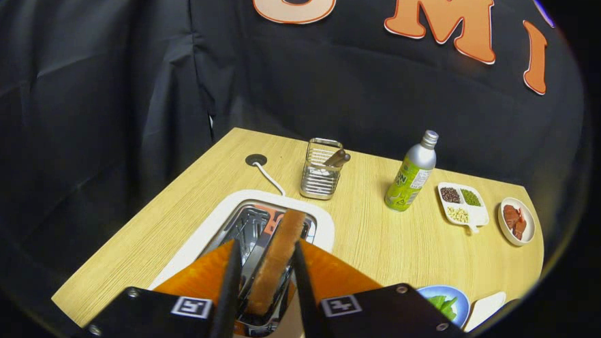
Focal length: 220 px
(1) Along the viewing direction, how far away is the green bottle seen at (410, 180)? Answer in inches. Leave out the unit.
Solution: 16.1
(2) What's the range from the camera to the surface at (112, 82)? Answer in inches. Leave out the unit.
Solution: 17.1
(3) distance from camera to the white toaster seen at (326, 227)? Answer in inches. Leave out the unit.
Solution: 8.3
(4) Please report the distance between the lens and the wooden table seen at (391, 238). Answer in inches. Leave out the unit.
Solution: 15.8
